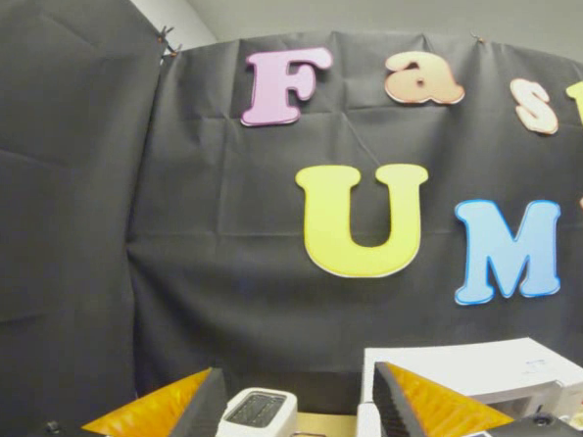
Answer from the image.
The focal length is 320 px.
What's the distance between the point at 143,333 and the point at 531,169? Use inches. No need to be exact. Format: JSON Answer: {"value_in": 52}
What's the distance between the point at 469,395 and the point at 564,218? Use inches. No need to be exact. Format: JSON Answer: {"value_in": 28}
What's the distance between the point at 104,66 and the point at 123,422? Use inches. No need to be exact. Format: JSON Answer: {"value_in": 40}
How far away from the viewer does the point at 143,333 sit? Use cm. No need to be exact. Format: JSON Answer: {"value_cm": 81}
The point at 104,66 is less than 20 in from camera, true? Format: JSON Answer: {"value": false}
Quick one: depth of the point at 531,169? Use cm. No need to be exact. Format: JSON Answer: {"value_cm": 74}
